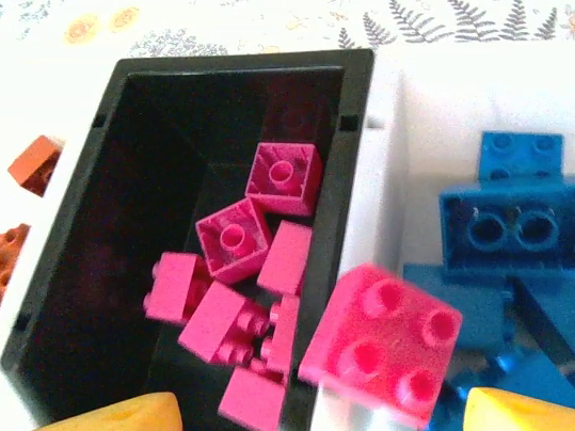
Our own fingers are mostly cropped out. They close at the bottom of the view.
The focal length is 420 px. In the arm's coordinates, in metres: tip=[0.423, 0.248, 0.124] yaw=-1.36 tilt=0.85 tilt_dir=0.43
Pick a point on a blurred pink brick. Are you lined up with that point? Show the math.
Blurred pink brick: pixel (382, 345)
Going straight down, the gripper lands at: (345, 414)
Error right in the image ≈ 0.014 m
Error up in the image ≈ 0.016 m
Image right, in the arm's axes = (cos(yaw), sin(yaw)) = (cos(-1.36), sin(-1.36)) = (0.209, -0.978)
Image up, in the arm's axes = (-sin(yaw), cos(yaw)) = (0.978, 0.209)
Move = error right × image right + error up × image up = 0.014 × (0.209, -0.978) + 0.016 × (0.978, 0.209) = (0.019, -0.010) m
New position = tip + move = (0.423, 0.248) + (0.019, -0.010) = (0.442, 0.238) m
Distance to move = √(0.019² + (-0.010)²) = 0.021 m
Lined up (within 0.02 m)? 0.021 ≥ 0.02, so no
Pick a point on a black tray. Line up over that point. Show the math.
Black tray: pixel (341, 169)
Going straight down, the gripper lands at: (345, 414)
Error right in the image ≈ 0.003 m
Error up in the image ≈ 0.079 m
Image right, in the arm's axes = (cos(yaw), sin(yaw)) = (cos(-1.36), sin(-1.36)) = (0.209, -0.978)
Image up, in the arm's axes = (-sin(yaw), cos(yaw)) = (0.978, 0.209)
Move = error right × image right + error up × image up = 0.003 × (0.209, -0.978) + 0.079 × (0.978, 0.209) = (0.078, 0.014) m
New position = tip + move = (0.423, 0.248) + (0.078, 0.014) = (0.501, 0.262) m
Distance to move = √(0.078² + 0.014²) = 0.079 m
Lined up already (within 0.02 m)? 0.079 ≥ 0.02, so no
